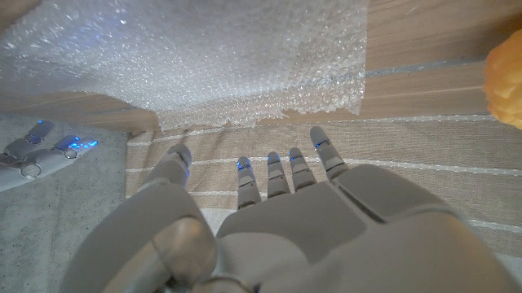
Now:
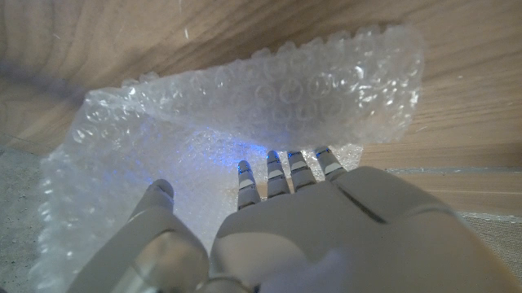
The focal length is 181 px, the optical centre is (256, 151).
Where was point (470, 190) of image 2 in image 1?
[440, 59]
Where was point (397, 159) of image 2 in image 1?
[394, 21]
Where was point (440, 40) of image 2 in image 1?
out of view
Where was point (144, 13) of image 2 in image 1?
out of view
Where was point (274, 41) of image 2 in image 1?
out of view
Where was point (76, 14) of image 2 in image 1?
out of view
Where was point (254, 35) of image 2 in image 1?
out of view
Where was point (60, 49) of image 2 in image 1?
out of view
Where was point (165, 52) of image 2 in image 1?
out of view
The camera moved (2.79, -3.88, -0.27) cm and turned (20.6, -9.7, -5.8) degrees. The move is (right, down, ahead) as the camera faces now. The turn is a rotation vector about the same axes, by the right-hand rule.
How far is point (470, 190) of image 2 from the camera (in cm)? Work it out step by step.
Match in image 1: (440, 59)
Lens distortion: small, but non-square pixels can throw off triangulation
Depth by eye ≈ 18.9 cm
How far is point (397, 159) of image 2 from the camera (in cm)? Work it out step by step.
Match in image 1: (394, 21)
Lens distortion: small, but non-square pixels can throw off triangulation
Depth by eye ≈ 16.0 cm
